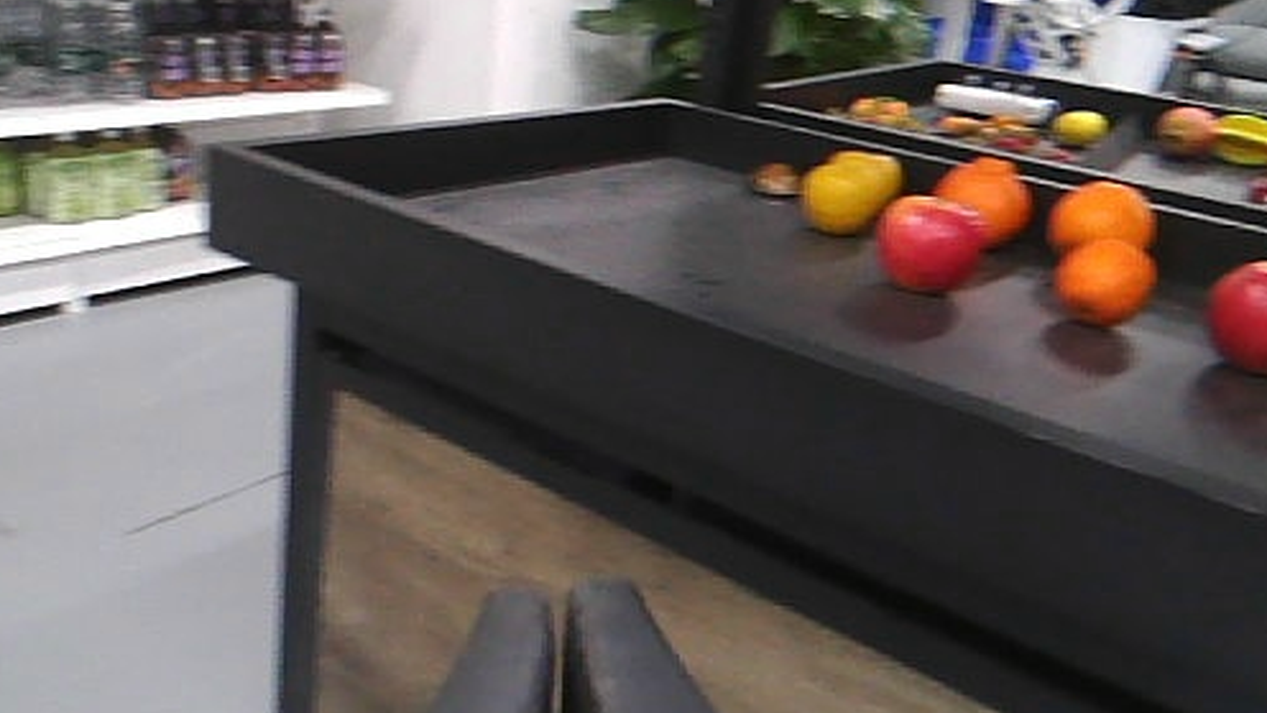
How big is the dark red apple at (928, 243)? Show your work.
True size ≈ 9.1 cm
Opposite edges: (878, 236), (979, 252)
Apparent size = √((979 − 878)² + (252 − 236)²) = 102 px
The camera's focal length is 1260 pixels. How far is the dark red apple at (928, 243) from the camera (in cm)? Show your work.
Depth = focal length × true size / apparent size = 1260 × 9.1 / 102 = 112.4 cm
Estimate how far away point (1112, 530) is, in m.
0.644
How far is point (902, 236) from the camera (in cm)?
116.0
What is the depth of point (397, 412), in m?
1.167
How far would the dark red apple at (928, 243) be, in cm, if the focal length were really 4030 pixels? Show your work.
Depth = focal length × true size / apparent size = 4030 × 9.1 / 102 = 359.5 cm
